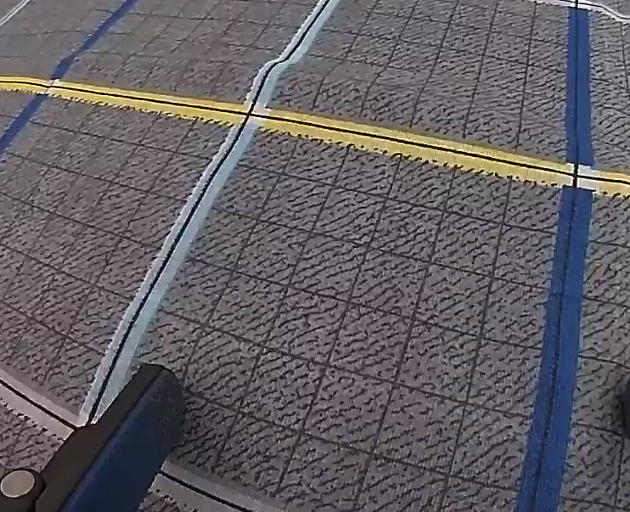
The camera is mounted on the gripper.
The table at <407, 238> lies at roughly 13.5 cm from the camera.
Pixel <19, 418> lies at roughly 12.2 cm from the camera.
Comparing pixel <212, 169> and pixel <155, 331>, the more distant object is pixel <212, 169>.
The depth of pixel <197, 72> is 18.7 cm.
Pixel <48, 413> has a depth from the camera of 12.2 cm.
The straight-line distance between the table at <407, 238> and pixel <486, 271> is 2.3 cm.
